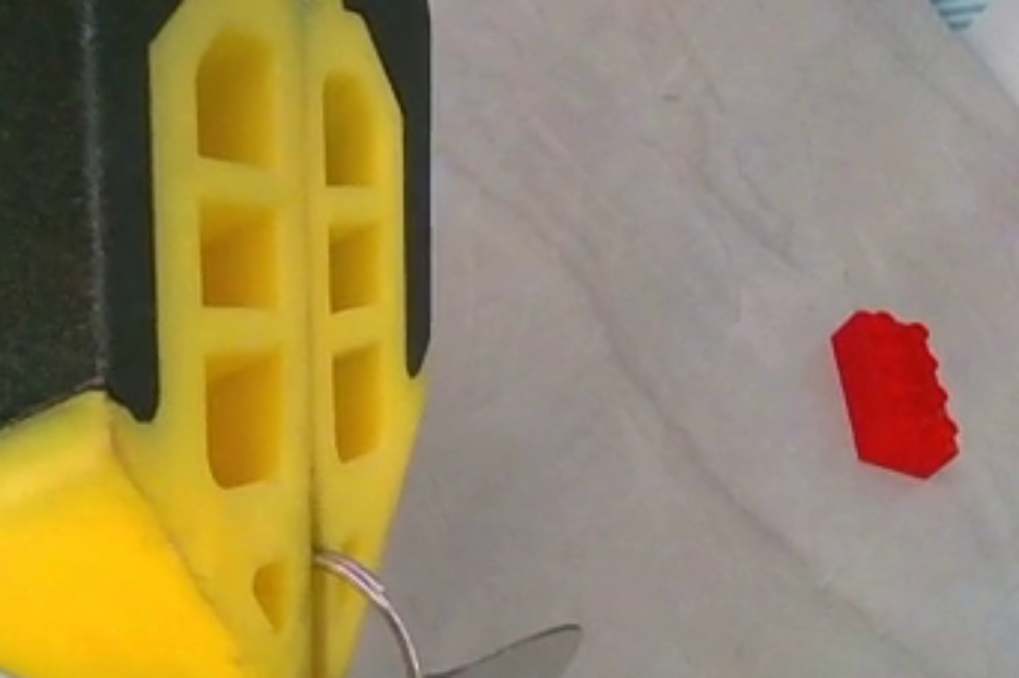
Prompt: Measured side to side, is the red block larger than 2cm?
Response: Yes.

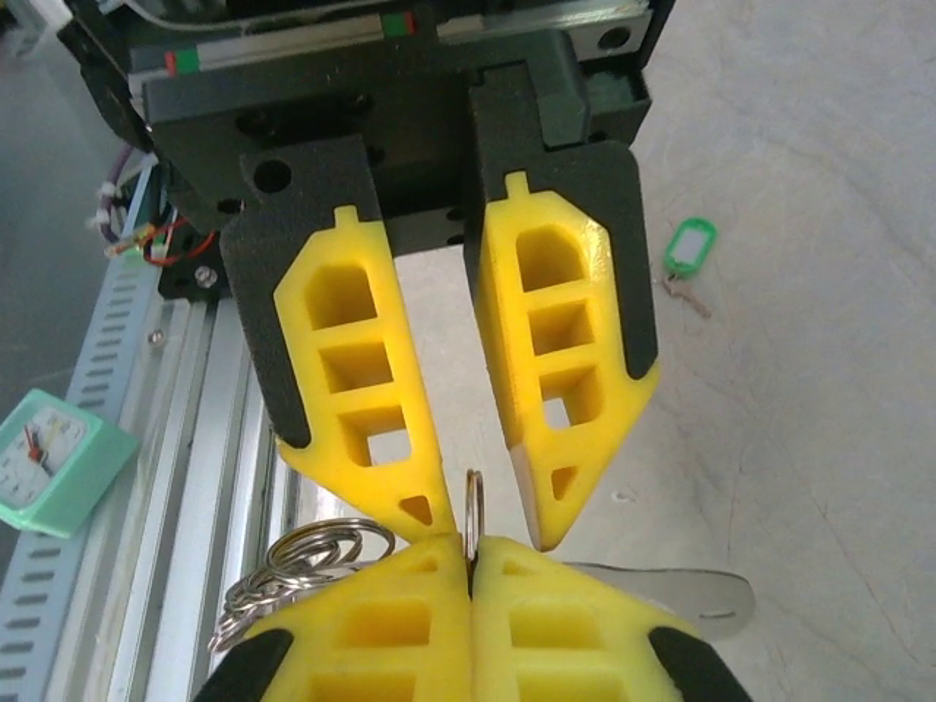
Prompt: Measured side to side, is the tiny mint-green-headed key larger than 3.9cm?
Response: No.

